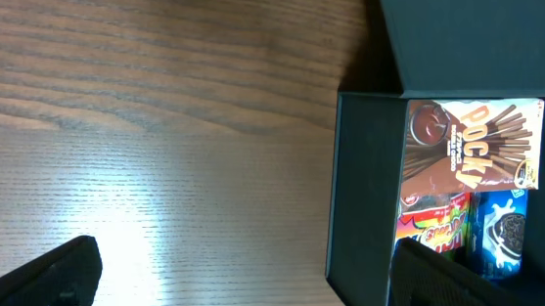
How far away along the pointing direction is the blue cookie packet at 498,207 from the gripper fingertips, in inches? 6.1 inches
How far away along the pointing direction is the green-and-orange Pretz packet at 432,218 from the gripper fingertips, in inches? 5.6 inches
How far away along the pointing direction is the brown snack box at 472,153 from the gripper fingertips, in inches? 5.6 inches
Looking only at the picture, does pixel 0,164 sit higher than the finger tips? yes
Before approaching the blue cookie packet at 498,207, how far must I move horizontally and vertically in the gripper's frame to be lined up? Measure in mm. right by 228 millimetres and down by 105 millimetres
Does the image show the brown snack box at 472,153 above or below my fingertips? above
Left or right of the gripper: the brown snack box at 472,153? right
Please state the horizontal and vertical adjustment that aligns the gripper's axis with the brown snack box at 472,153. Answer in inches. right by 6.9 inches and down by 1.7 inches
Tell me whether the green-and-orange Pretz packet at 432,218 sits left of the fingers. no
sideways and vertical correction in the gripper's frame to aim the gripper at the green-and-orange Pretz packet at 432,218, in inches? right by 6.4 inches and down by 4.1 inches
